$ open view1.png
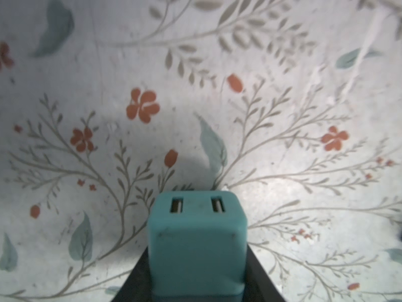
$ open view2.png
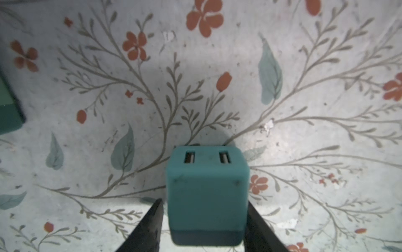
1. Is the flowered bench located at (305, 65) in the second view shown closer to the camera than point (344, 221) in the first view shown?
yes
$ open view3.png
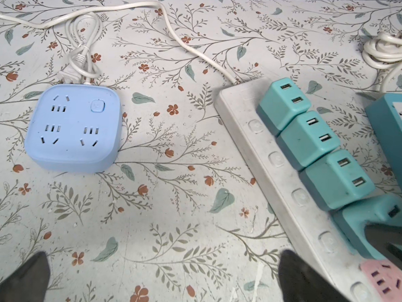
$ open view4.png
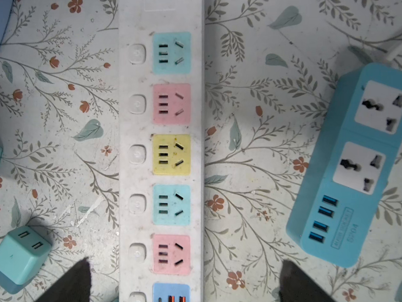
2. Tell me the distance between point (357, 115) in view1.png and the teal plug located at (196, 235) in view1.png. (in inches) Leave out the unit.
4
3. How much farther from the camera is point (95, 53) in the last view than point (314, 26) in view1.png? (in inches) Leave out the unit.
5
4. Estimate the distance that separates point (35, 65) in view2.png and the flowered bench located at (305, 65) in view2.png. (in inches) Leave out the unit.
5
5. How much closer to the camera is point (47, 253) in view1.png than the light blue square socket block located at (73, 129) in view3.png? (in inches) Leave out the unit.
5
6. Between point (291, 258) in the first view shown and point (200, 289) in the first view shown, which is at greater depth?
point (291, 258) in the first view shown
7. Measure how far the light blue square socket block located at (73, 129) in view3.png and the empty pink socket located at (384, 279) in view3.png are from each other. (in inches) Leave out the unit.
13
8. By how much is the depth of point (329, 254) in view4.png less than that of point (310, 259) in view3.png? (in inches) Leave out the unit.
2
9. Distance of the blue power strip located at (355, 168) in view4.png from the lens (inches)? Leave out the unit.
8
